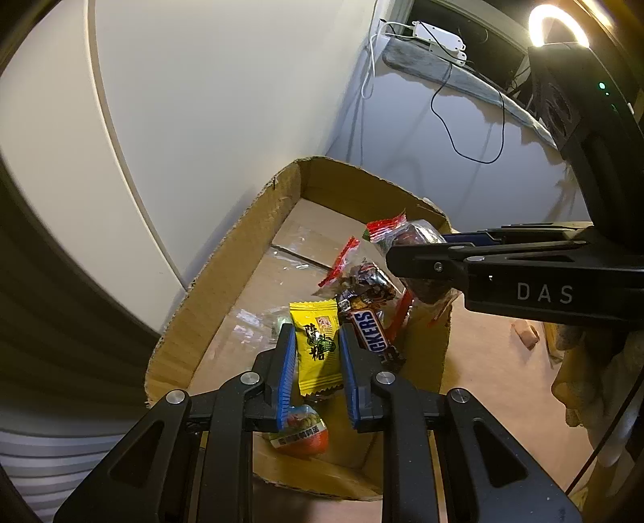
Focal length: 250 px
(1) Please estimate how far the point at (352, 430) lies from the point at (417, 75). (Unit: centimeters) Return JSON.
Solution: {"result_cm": 67.3}
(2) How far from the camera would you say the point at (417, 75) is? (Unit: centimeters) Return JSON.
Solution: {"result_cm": 41.6}
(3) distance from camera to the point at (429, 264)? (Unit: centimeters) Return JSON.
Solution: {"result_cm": 11.2}
